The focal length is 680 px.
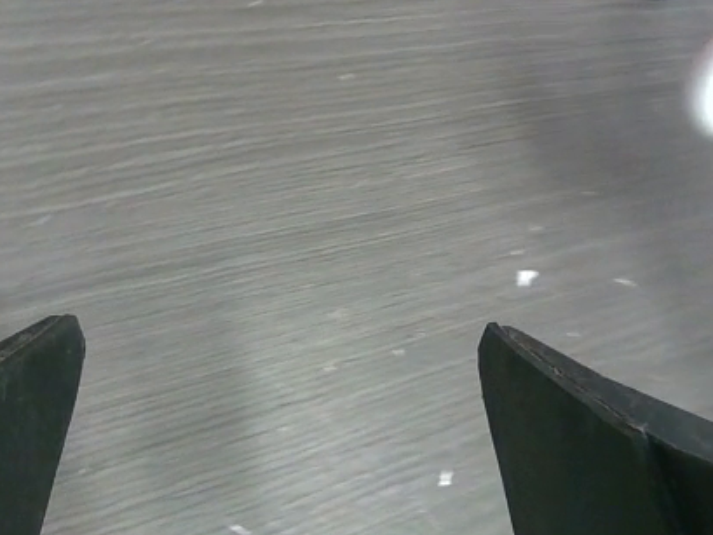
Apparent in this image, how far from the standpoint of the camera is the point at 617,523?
0.092m

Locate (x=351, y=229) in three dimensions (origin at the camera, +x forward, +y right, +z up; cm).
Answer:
(30.7, -0.3, 1.7)

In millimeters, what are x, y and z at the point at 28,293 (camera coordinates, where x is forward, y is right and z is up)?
(240, -120, -10)

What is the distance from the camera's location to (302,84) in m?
0.312

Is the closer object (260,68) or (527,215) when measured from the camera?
(260,68)

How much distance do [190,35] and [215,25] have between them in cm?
1.3

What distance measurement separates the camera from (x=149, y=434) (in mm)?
249

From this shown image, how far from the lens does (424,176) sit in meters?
0.331

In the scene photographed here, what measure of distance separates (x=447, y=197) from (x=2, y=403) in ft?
0.844

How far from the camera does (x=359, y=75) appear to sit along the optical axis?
0.327m

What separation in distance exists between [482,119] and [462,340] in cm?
11.5

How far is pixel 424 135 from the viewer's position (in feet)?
1.103

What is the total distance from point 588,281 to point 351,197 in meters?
0.137

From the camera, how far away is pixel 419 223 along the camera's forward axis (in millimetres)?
324

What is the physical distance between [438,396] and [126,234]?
152 mm

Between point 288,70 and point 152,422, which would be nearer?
point 152,422

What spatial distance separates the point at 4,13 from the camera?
0.842ft

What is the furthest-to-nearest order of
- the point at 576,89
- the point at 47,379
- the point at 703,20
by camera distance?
the point at 703,20 > the point at 576,89 > the point at 47,379

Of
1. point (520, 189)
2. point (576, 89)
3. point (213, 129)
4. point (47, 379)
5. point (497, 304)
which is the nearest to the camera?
point (47, 379)

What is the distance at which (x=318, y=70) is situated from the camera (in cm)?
31.7

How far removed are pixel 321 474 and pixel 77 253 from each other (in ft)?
0.427

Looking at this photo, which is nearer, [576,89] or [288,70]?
[288,70]

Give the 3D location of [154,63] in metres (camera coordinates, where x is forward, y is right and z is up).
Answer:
(0.281, -0.085, 0.086)
